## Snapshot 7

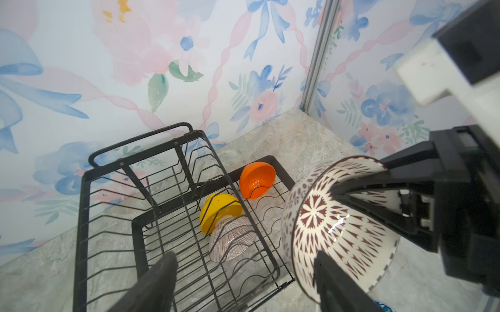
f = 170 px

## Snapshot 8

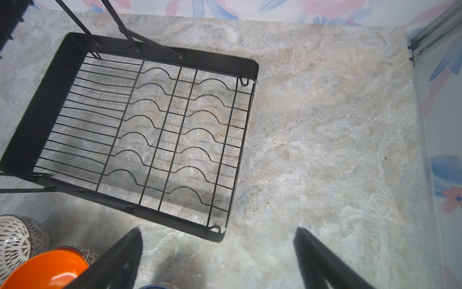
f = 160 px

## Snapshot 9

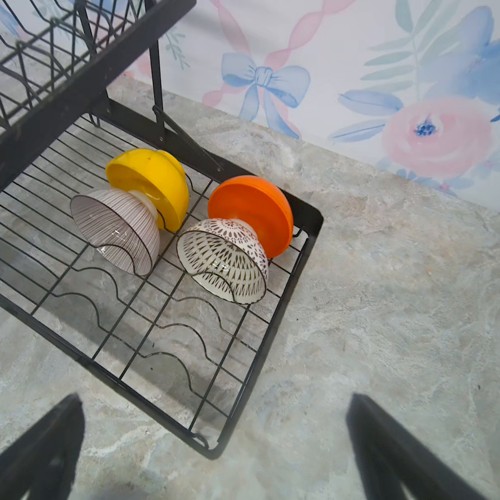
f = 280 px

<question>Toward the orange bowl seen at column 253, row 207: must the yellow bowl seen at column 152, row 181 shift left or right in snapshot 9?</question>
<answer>right</answer>
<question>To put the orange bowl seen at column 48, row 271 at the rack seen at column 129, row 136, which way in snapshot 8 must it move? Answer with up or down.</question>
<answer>up</answer>
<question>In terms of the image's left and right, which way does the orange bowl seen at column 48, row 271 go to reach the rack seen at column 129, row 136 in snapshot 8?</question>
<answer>right</answer>
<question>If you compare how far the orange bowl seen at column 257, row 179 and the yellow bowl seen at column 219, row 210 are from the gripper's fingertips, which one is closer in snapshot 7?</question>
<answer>yellow bowl</answer>
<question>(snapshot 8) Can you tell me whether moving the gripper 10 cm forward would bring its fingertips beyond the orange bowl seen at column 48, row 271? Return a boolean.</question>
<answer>true</answer>
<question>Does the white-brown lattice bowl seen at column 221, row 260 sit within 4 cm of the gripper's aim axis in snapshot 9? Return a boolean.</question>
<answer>false</answer>
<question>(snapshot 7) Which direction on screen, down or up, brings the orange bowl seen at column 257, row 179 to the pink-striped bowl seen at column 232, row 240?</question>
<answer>down</answer>
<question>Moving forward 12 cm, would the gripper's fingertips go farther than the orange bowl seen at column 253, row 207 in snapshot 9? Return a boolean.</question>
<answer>false</answer>
